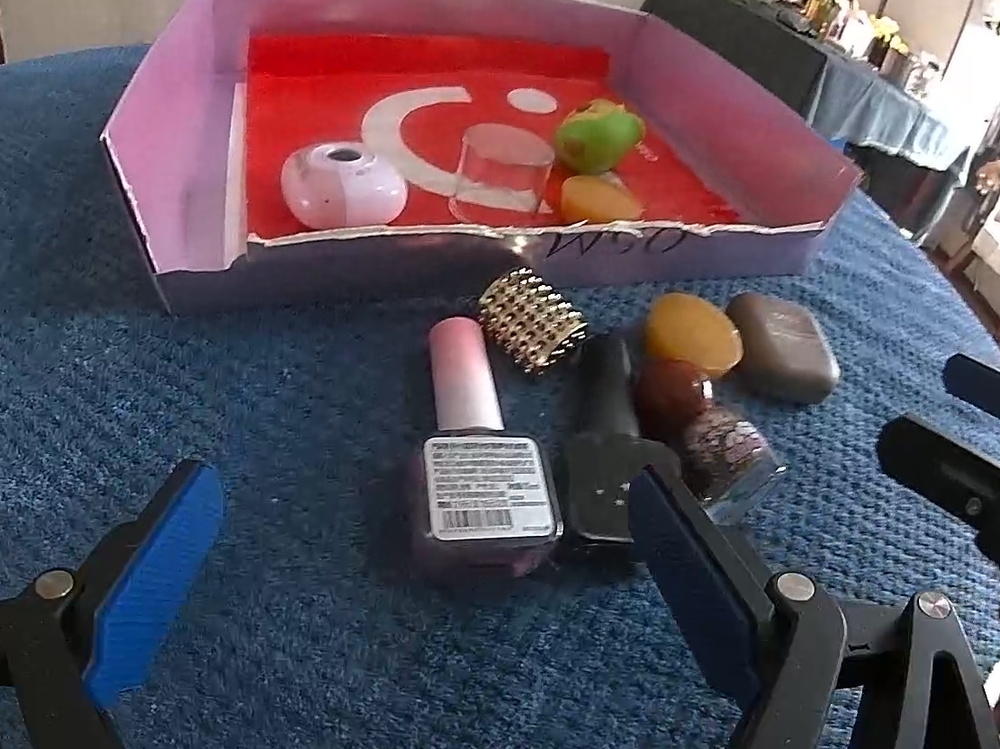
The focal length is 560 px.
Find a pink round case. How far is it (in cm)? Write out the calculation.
Position in the image: (343, 184)
Edges: (280, 189), (405, 181)
Apparent size = √((405 - 280)² + (189 - 181)²) = 125 px
Actual size ≈ 4.7 cm
Depth = focal length · actual size / apparent size = 560 · 4.7 / 125 = 21.1 cm
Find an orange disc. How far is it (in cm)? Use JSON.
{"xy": [598, 200], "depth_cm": 22.6}
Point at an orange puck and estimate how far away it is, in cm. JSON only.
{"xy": [694, 333], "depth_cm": 17.7}
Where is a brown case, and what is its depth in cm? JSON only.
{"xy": [784, 346], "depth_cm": 17.9}
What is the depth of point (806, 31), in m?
0.986
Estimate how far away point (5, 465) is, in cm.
12.2
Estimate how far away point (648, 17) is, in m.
0.339
